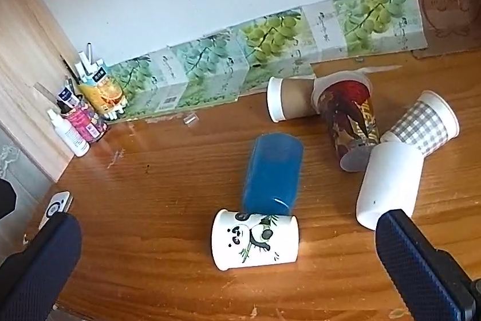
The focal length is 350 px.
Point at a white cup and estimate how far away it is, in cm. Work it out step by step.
Pixel: (245, 240)
Edge pixels: (211, 240), (298, 240)
Size in pixels = 298 - 211 = 87 px
Actual size ~ 9.4 cm
Distance = focal length * actual size / size in pixels = 350 * 9.4 / 87 = 37.8 cm
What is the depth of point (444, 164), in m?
0.374
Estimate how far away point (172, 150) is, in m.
0.642
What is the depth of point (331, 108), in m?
0.445
